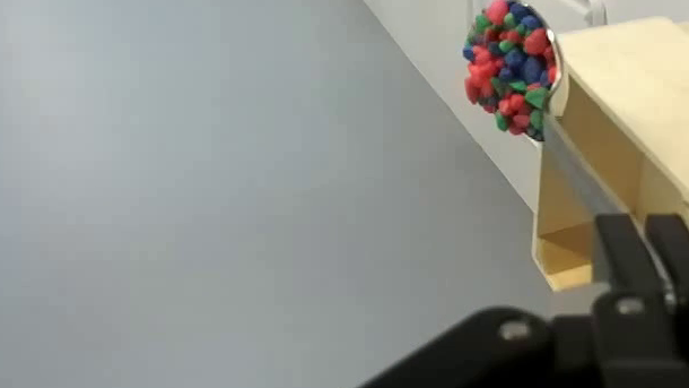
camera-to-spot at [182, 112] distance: 136 centimeters.
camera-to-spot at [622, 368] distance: 10 centimeters.
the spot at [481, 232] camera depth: 101 centimeters.
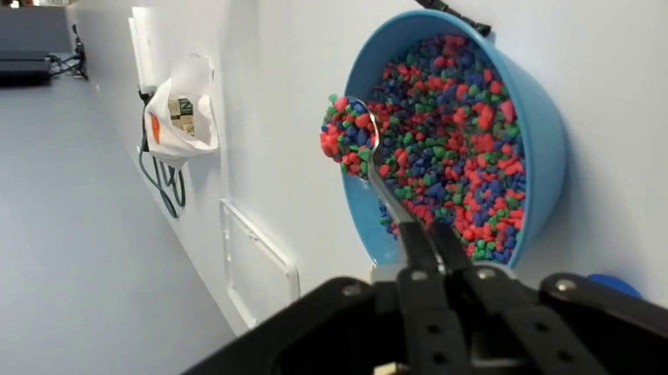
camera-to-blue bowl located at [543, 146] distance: 24 centimeters.
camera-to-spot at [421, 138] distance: 34 centimeters.
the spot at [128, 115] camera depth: 223 centimeters.
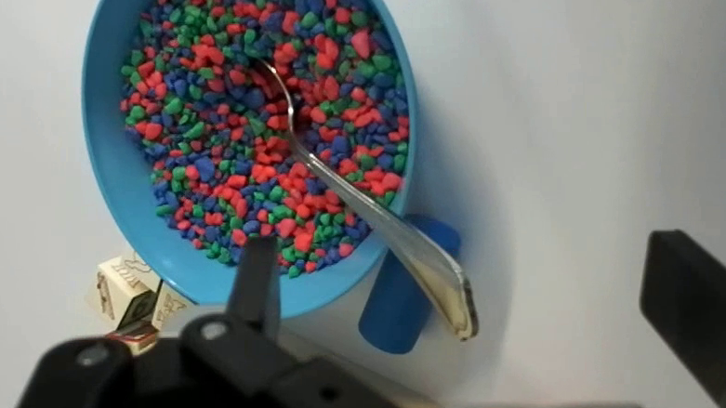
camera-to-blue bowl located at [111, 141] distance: 35 centimeters.
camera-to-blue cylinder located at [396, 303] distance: 32 centimeters.
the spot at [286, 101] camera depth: 31 centimeters.
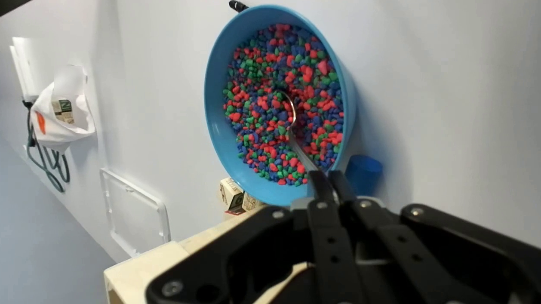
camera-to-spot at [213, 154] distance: 48 centimeters.
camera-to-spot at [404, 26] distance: 25 centimeters.
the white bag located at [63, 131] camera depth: 87 centimeters.
